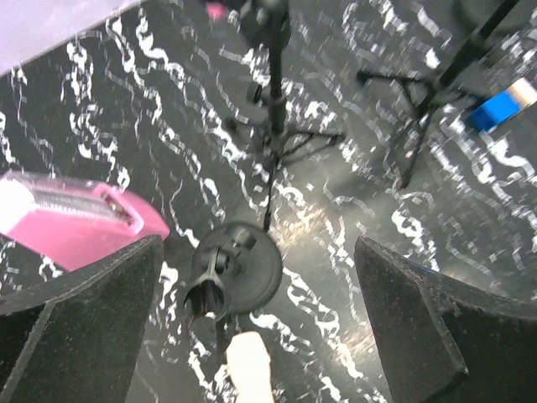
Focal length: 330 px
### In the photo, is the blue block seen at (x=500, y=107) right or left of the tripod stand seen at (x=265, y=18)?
Right

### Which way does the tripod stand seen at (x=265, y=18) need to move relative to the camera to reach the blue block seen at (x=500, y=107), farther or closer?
Farther

